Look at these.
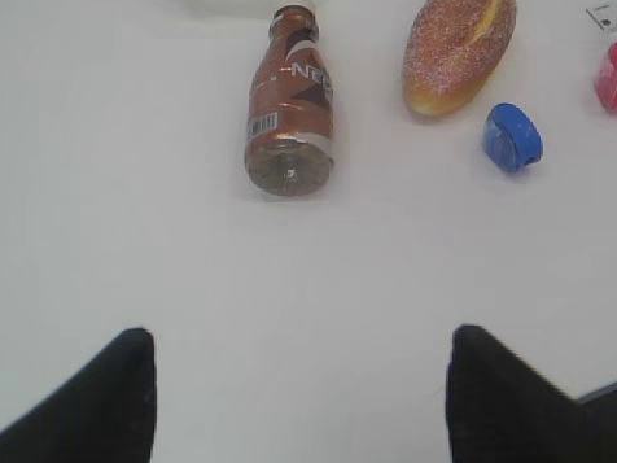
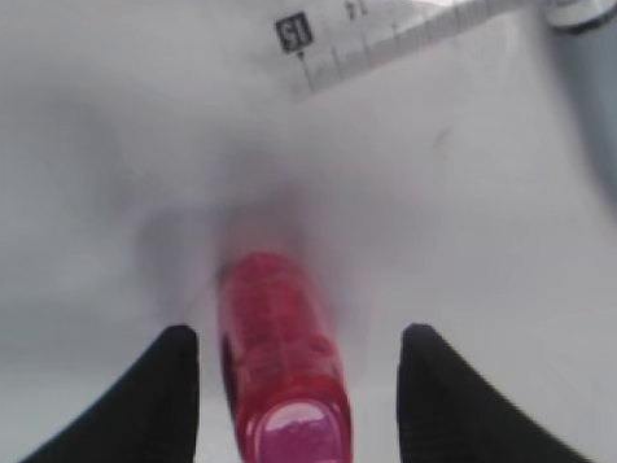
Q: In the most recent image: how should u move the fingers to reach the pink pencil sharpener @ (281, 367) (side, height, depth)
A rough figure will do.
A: left 0 centimeters, then up 1 centimeter, then back 2 centimeters
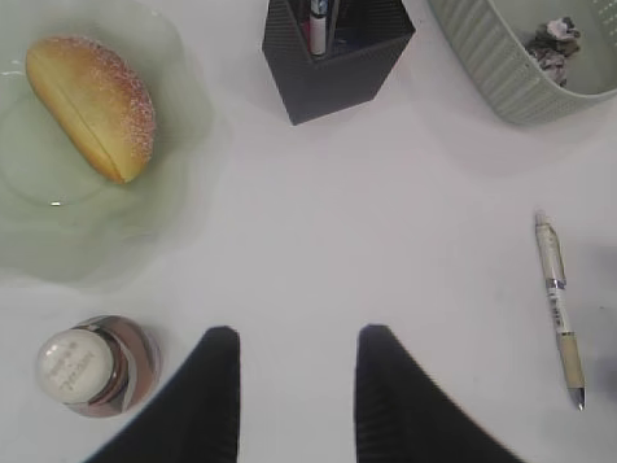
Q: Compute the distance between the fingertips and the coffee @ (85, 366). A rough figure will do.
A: 19 centimeters
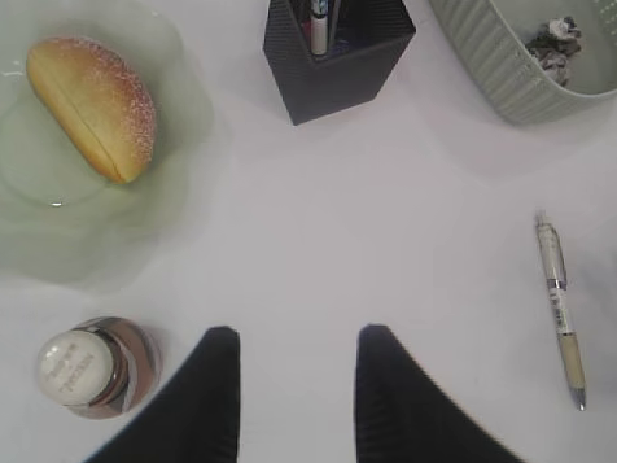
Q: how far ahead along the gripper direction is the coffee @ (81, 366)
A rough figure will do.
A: 14 centimeters
